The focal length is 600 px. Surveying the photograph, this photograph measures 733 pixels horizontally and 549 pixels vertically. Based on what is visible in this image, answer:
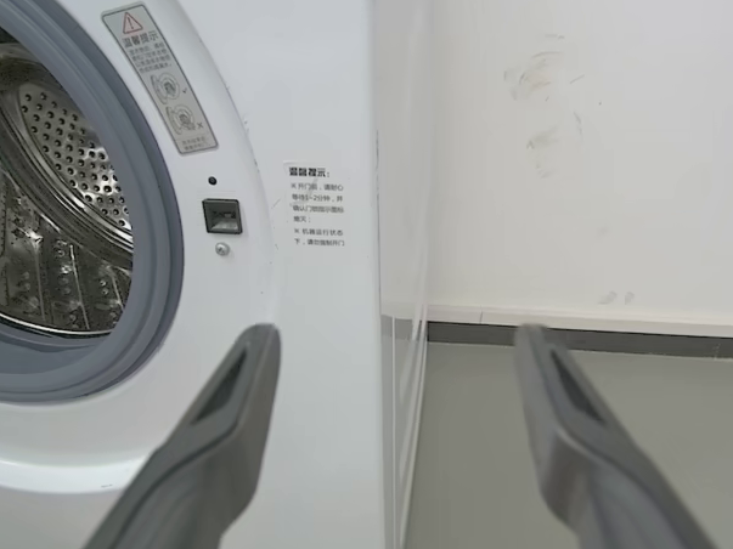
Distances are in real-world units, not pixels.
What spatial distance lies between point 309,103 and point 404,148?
0.473 ft

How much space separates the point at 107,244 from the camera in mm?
850

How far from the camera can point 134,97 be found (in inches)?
14.09

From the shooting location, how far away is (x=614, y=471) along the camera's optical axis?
0.262 ft

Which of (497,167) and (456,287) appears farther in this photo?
(456,287)

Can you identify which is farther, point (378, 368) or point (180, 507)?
point (378, 368)

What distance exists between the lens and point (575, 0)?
0.816m

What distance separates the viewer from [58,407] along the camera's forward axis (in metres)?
0.491

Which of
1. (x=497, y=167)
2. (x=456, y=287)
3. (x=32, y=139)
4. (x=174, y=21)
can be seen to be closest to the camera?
(x=174, y=21)

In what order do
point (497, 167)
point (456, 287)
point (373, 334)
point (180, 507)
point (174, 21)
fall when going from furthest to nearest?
point (456, 287) → point (497, 167) → point (373, 334) → point (174, 21) → point (180, 507)

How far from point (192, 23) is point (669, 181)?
798 millimetres

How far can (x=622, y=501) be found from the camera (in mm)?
76

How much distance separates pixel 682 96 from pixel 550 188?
22.0 cm

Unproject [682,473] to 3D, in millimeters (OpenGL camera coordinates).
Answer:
(433, -272, -795)

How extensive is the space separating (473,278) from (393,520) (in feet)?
1.947

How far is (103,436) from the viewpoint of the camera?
1.630 ft

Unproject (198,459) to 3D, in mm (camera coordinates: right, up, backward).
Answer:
(-23, -26, -83)

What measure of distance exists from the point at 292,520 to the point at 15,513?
0.262 metres

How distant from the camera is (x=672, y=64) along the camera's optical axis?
2.714ft

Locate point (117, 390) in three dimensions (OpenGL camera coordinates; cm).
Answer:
(-19.4, -9.0, -47.0)

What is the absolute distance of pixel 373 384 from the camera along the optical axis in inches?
15.70

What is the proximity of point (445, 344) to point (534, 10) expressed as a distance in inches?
22.40

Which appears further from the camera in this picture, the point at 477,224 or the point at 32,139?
the point at 477,224
